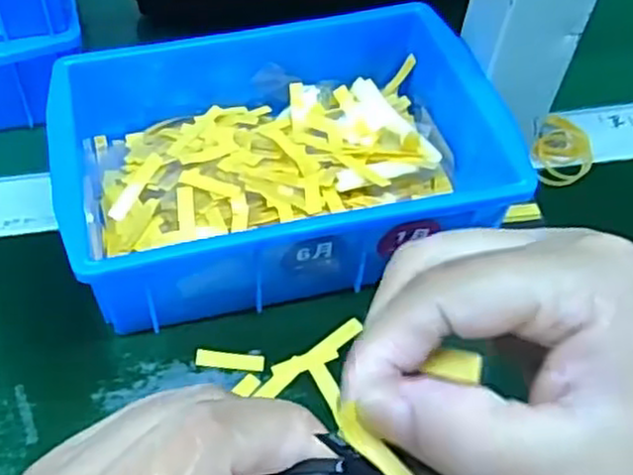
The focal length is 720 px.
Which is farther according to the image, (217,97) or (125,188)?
(217,97)

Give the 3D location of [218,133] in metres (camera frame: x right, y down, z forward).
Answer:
(-0.051, -0.054, 0.366)

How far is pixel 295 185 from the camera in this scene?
0.35 meters

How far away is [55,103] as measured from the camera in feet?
1.07

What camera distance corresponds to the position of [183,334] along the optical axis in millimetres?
325

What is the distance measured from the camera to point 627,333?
0.533 feet

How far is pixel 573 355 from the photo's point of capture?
0.17 metres

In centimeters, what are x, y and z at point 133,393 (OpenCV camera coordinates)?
(-8.0, 6.7, 30.8)

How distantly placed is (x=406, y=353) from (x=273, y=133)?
8.29 inches

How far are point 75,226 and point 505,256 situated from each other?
0.592ft

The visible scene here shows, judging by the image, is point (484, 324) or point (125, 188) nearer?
point (484, 324)

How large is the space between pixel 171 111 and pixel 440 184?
15.0cm

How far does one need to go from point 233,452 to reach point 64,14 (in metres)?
0.29

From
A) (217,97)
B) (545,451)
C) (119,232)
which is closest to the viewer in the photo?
(545,451)

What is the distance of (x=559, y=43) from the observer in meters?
0.34

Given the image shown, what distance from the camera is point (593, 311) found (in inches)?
6.50

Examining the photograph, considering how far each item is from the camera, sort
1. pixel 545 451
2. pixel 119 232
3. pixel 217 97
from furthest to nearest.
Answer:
pixel 217 97 > pixel 119 232 > pixel 545 451

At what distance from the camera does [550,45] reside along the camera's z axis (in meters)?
0.34

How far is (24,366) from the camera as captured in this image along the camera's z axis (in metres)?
0.31

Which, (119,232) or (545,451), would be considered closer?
(545,451)

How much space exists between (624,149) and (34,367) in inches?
13.66

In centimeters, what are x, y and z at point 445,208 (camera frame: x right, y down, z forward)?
(5.3, -1.2, 30.7)

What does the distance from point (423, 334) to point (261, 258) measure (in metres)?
0.14
